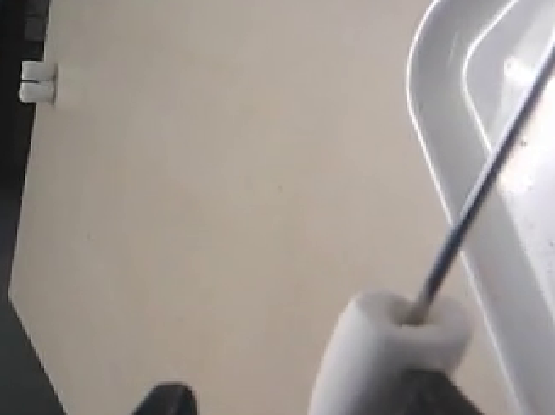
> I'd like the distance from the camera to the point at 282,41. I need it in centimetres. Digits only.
37.3
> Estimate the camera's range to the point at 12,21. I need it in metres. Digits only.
1.735
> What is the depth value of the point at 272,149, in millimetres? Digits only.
374
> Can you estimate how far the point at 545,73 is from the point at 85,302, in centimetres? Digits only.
44.8
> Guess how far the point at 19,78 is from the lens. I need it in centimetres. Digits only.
178.1
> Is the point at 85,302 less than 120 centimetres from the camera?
yep
